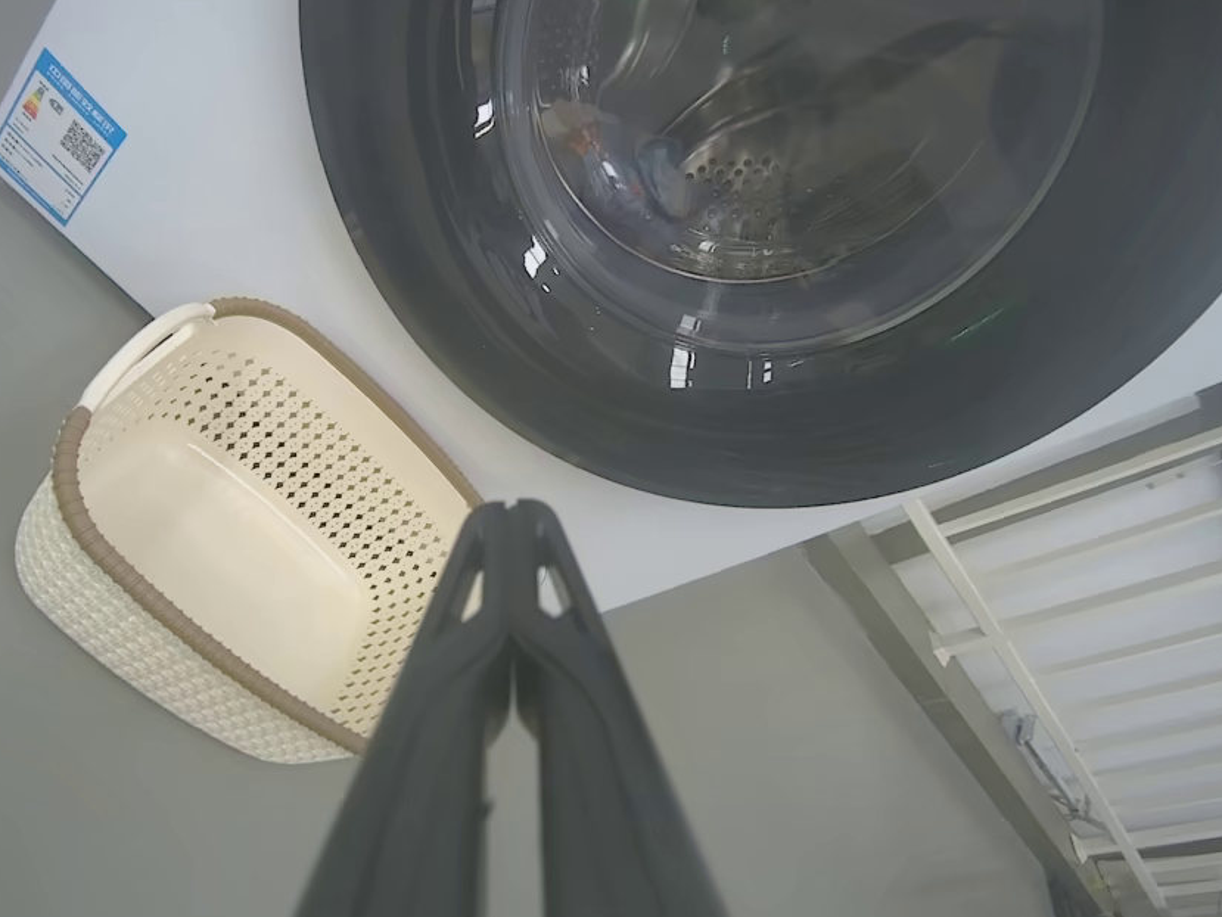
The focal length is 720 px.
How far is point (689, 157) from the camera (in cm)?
41.4
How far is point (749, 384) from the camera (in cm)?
42.8
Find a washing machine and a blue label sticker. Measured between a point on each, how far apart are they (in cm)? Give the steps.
Washing machine: at (790, 189), depth ≈ 40.5 cm
Blue label sticker: at (56, 140), depth ≈ 47.0 cm
Offset in the image plane ≈ 46.4 cm
Depth offset = 47.0 - 40.5 = 6.5 cm
Straight-line distance = sqrt(offset in the image plane^2 + depth offset^2) = sqrt(46.4^2 + 6.5^2) = 46.9 cm
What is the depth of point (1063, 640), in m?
1.36
